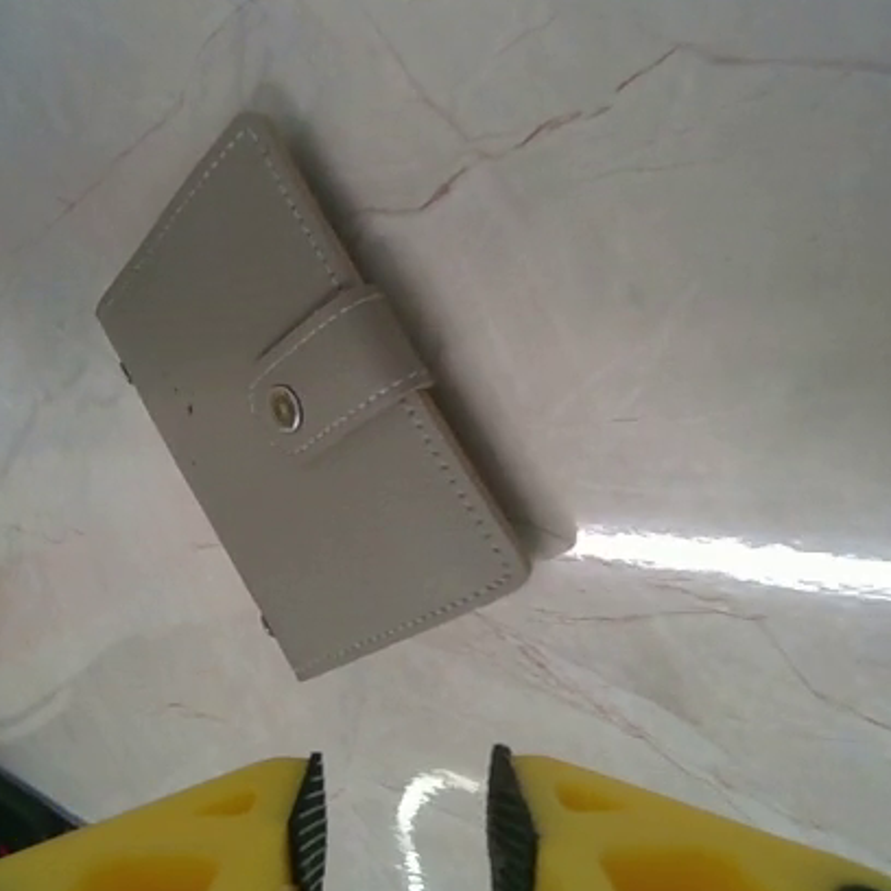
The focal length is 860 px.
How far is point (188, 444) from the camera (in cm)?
20.3
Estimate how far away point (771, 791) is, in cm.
14.7
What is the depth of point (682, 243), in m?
0.125
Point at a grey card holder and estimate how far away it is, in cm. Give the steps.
Pixel: (278, 374)
Opposite edges: (177, 193), (421, 630)
Apparent size = √((421 - 177)² + (630 - 193)²) = 501 px
Real size ≈ 10.4 cm
Depth = focal length · real size / apparent size = 860 · 10.4 / 501 = 17.9 cm
